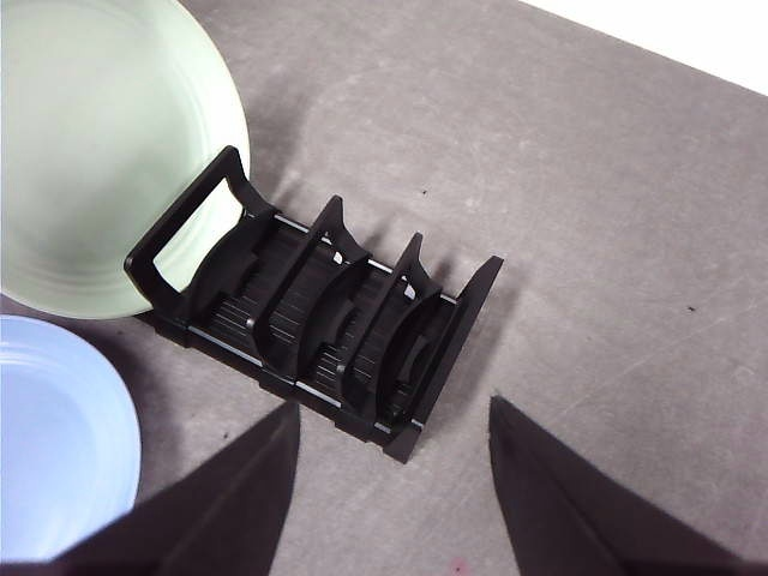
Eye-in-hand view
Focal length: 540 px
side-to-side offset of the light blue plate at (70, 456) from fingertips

7.3 in left

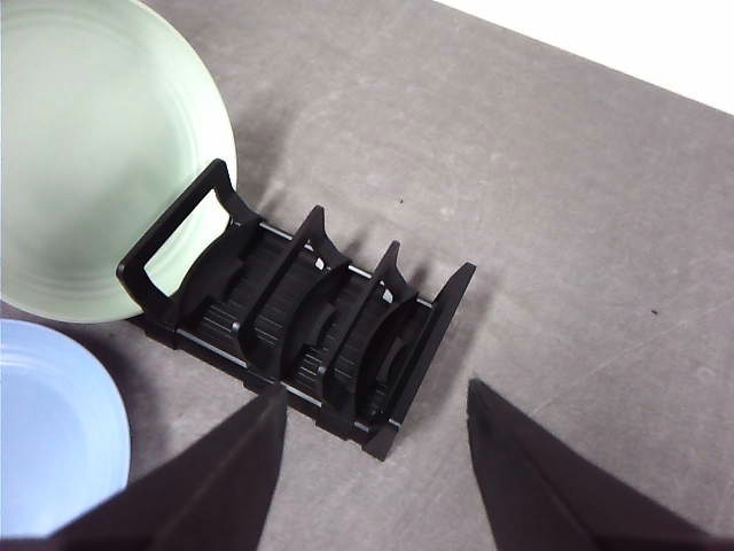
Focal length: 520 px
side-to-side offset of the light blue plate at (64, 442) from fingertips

7.4 in left

